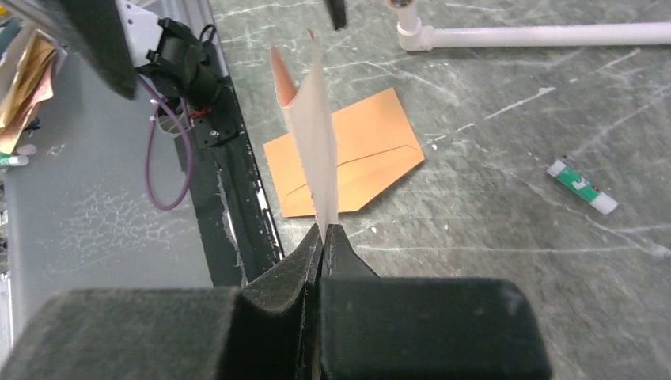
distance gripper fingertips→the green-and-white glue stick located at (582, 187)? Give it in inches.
15.4in
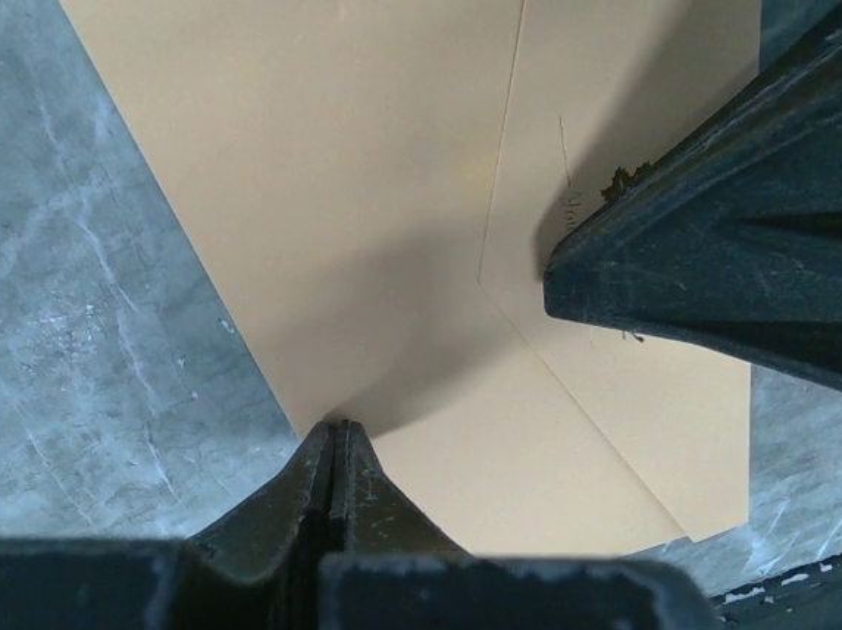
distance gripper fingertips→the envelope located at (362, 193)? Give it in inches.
2.2in
